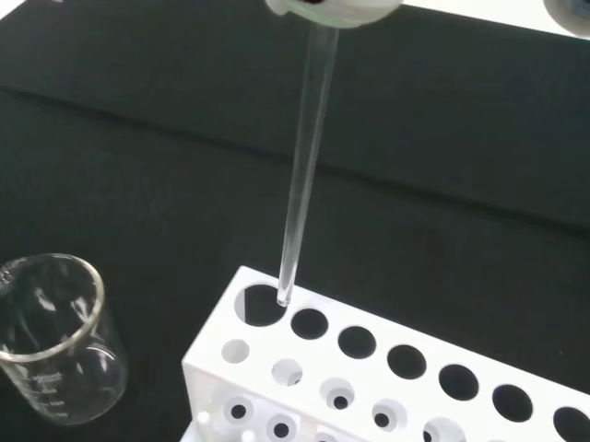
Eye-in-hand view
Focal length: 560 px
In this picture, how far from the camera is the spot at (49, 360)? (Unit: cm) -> approx. 30.2 centimeters
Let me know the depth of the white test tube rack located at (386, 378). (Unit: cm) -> approx. 31.3 centimeters
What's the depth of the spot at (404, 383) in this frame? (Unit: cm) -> approx. 31.2 centimeters
